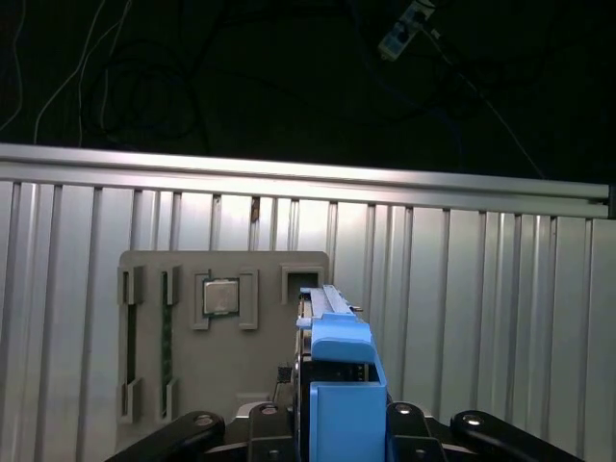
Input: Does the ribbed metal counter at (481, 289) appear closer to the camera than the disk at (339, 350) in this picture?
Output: Nope
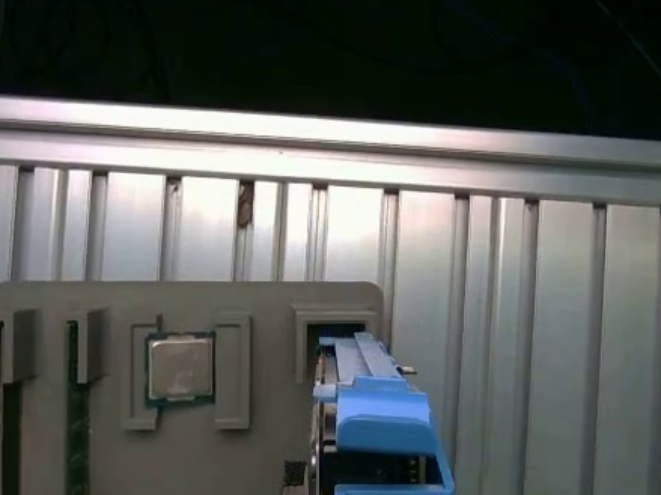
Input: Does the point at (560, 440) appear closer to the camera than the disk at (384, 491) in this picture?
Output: Nope
